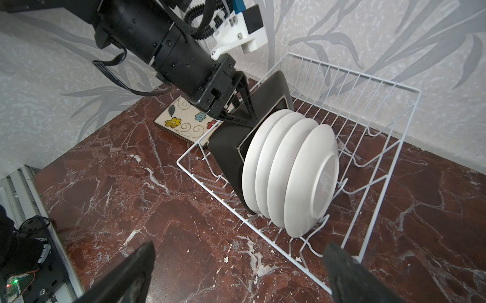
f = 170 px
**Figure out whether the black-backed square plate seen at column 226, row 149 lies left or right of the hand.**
Left

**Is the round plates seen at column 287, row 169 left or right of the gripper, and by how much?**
Right: 0.077 m

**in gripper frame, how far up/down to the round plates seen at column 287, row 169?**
Down: 0.047 m

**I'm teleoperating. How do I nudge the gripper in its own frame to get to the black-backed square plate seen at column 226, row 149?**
Left: 0.013 m, down: 0.024 m, forward: 0.168 m

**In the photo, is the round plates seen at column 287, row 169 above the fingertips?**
Yes

